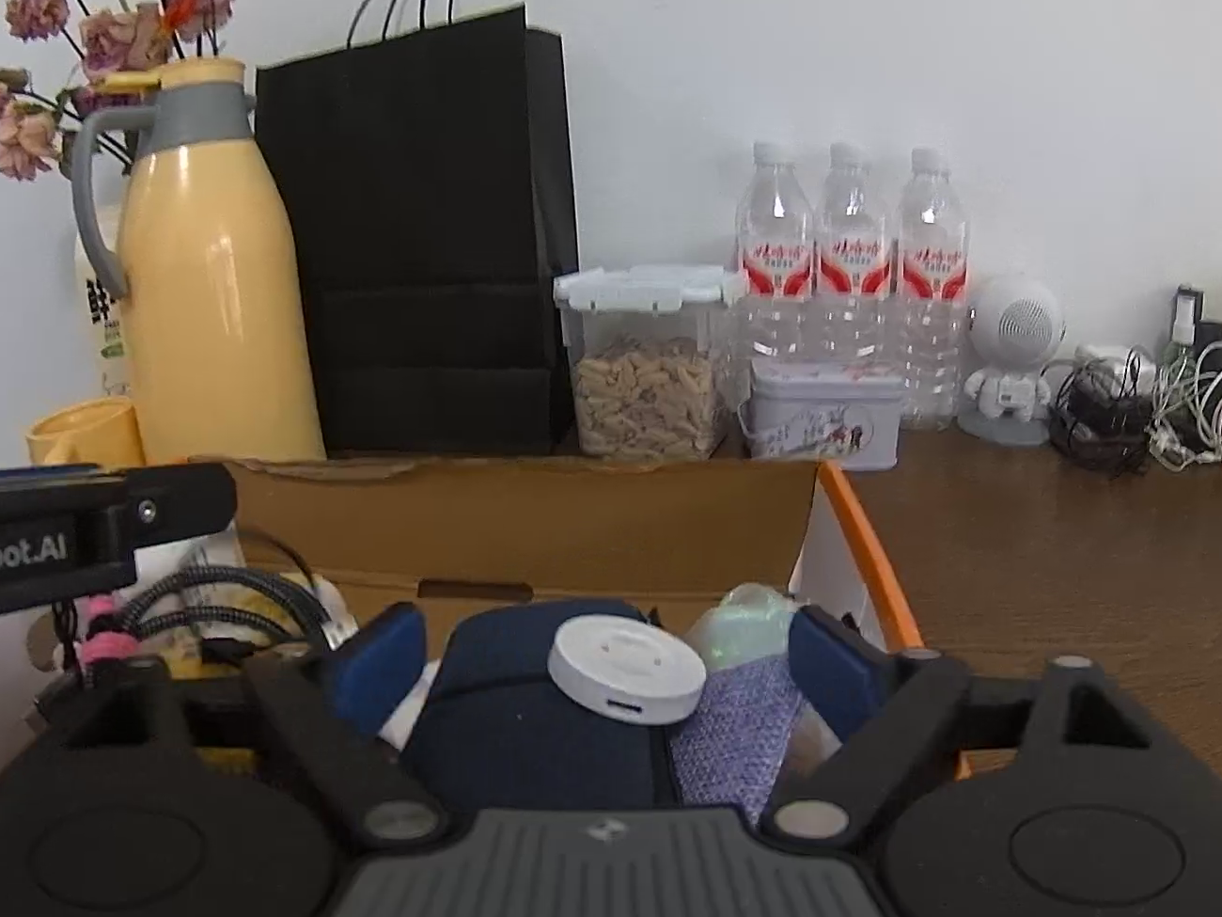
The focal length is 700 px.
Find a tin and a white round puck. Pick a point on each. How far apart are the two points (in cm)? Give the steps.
Tin: at (825, 416), depth ≈ 45.8 cm
White round puck: at (628, 670), depth ≈ 17.0 cm
Offset in the image plane ≈ 16.1 cm
Depth offset = 45.8 - 17.0 = 28.8 cm
Straight-line distance = √(offset in the image plane² + depth offset²) = √(16.1² + 28.8²) = 33.0 cm
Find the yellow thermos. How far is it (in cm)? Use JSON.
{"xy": [214, 279], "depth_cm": 39.1}
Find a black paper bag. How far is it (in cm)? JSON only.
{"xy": [421, 242], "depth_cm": 49.0}
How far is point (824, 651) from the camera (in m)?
0.12
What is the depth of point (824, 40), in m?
0.48
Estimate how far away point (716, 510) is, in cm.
30.7
